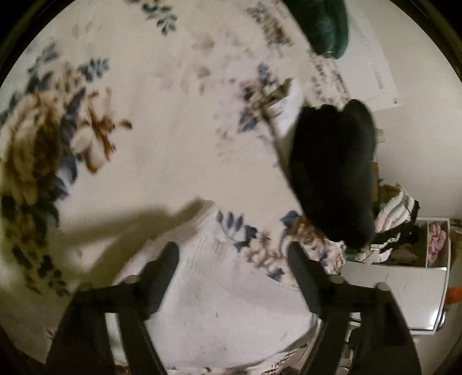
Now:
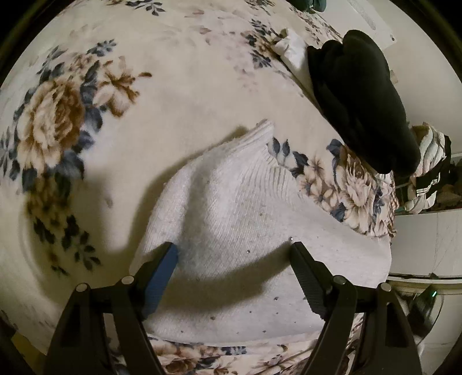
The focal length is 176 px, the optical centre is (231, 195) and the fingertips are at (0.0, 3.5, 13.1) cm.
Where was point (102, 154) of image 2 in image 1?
[74, 208]
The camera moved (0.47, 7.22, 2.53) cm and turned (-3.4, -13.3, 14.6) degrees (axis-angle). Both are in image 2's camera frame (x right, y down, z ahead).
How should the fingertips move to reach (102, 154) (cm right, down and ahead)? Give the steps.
In image 1: (74, 208)
Lens distortion: too large to triangulate
Depth ≈ 11.9 cm
Right of the camera ≈ -11.2 cm
Down from the camera ≈ -3.6 cm
From the fingertips = (right, down, depth) - fingertips = (-11.2, -3.6, 11.9) - (0.0, 3.5, 13.1) = (-11.2, -7.1, -1.2) cm
Between the fingers? no
